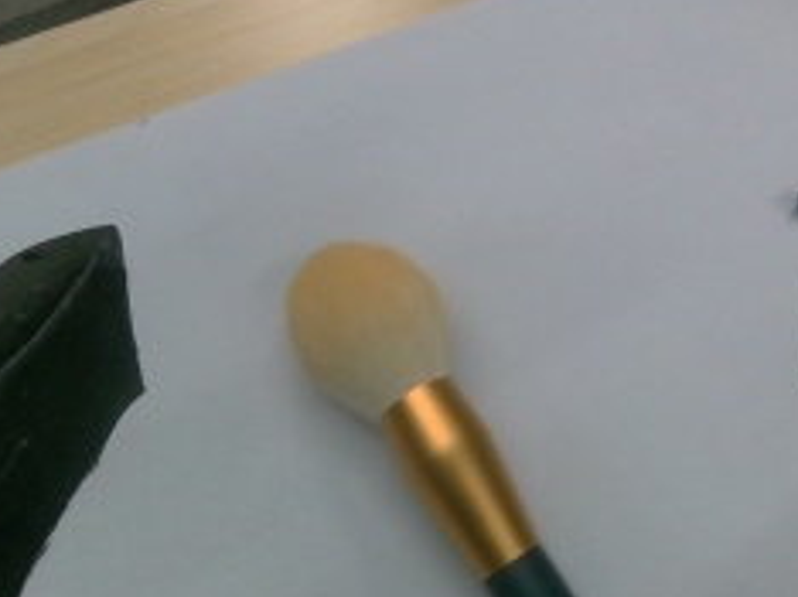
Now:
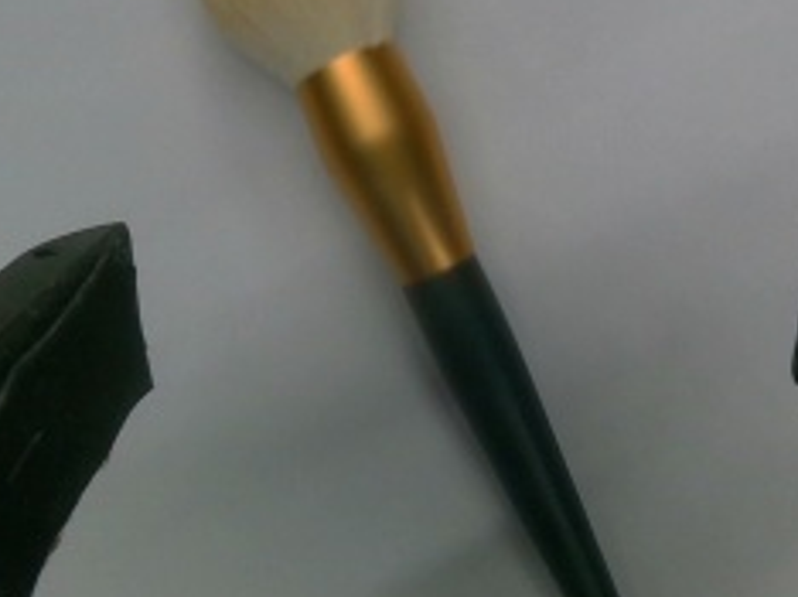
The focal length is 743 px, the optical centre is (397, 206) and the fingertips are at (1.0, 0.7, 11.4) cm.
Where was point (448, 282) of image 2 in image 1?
[520, 567]
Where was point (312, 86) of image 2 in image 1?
[393, 414]
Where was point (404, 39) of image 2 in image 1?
[458, 376]
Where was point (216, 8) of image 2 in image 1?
[316, 367]
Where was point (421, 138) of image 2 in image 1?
[482, 444]
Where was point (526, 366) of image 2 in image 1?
out of view
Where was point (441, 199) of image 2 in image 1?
[504, 494]
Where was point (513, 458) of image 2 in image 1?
out of view
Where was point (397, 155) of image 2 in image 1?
[465, 458]
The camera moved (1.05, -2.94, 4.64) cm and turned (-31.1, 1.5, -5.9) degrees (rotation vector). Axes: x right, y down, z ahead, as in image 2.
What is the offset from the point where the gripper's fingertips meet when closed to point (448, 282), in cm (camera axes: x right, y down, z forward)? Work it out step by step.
Same point in image 1: (520, 567)
Lens distortion: small
Without the rotation = (520, 567) rotated by (31.1, -1.5, 5.9) degrees = (474, 147)
Shift in y = 147 - 282 = -135 px
Pixels from centre = 147 - 206 = -59 px
Depth = (focal length × move down - pixels from centre × move ahead) / shift = (743 × (-2.94) - (-59) × 4.64) / (-135) = (-2184.42 - (-273.76)) / (-135) = -1910.66 / (-135) = 14.2 cm
Right of the camera = (x - centre x) × depth / focal length = (448 - 397) × 14.2 / 743 = 1.0 cm
Down from the camera = (y - centre y) × depth / focal length = (282 - 206) × 14.2 / 743 = 1.5 cm
From the fingertips = (right, down, depth) - fingertips = (1.0, 1.5, 14.2) - (1.0, 0.7, 11.4) = (0.0, 0.8, 2.8) cm
Would the fingertips close on that exact spot? no
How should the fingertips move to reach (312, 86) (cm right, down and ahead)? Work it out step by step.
Same point in image 1: (393, 414)
Lens distortion: small
Without the rotation = (393, 414) rotated by (31.1, -1.5, 5.9) degrees = (373, -1)
Shift in y = -1 - 86 = -87 px
Pixels from centre = -1 - 206 = -207 px
Depth = (focal length × move down - pixels from centre × move ahead) / shift = (743 × (-2.94) - (-207) × 4.64) / (-87) = (-2184.42 - (-960.48)) / (-87) = -1223.94 / (-87) = 14.1 cm
Right of the camera = (x - centre x) × depth / focal length = (312 - 397) × 14.1 / 743 = -1.6 cm
Down from the camera = (y - centre y) × depth / focal length = (86 - 206) × 14.1 / 743 = -2.3 cm
From the fingertips = (right, down, depth) - fingertips = (-1.6, -2.3, 14.1) - (1.0, 0.7, 11.4) = (-2.6, -3.0, 2.7) cm
Would the fingertips close on that exact spot? no
